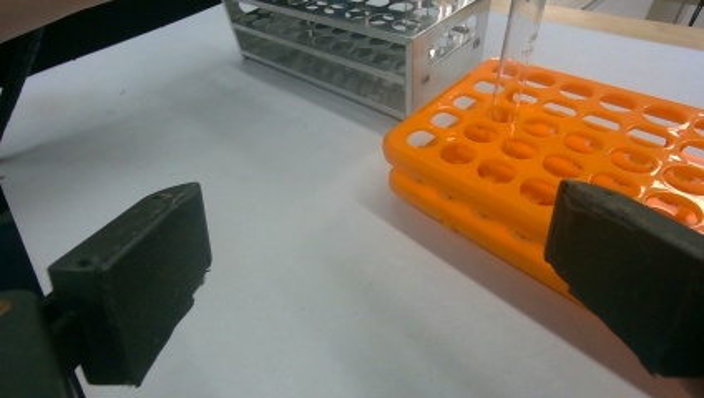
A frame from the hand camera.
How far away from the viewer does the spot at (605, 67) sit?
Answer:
12.5 inches
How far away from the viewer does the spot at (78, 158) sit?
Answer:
12.2 inches
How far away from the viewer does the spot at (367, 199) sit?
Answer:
9.5 inches
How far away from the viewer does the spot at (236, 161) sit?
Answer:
11.2 inches
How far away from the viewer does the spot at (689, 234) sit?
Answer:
2.5 inches
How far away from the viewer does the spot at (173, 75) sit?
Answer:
15.9 inches
